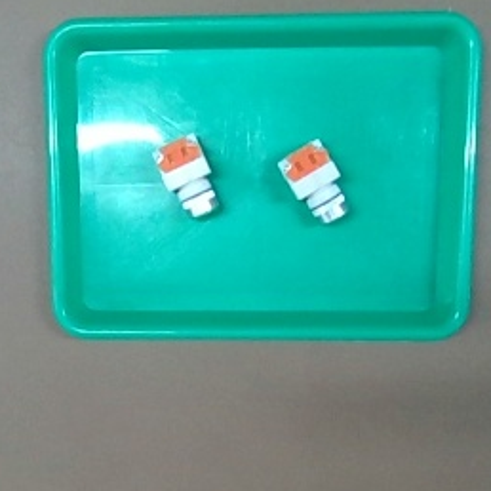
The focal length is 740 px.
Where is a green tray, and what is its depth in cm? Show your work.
Position in the image: (379, 86)
Edges: (52, 176), (474, 176)
Apparent span = 474 - 52 = 422 px
Real span ≈ 33.3 cm
Distance from the camera = focal length · real span / apparent span = 740 · 33.3 / 422 = 58.4 cm
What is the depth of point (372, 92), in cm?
59.0
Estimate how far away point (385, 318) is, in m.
0.609
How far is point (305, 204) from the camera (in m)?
0.607
